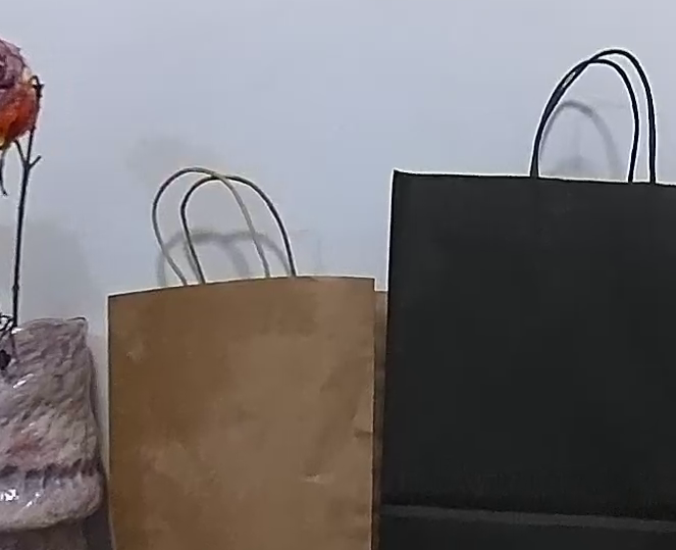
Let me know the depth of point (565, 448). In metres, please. Approximately 0.416m.
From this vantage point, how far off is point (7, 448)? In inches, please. Point (7, 448) sits about 18.7in away.
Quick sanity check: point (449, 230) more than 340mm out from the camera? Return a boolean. true
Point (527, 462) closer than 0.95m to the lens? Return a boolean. true
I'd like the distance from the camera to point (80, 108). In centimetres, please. Close to 61.6cm.
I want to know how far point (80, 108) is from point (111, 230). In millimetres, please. Just about 115mm.
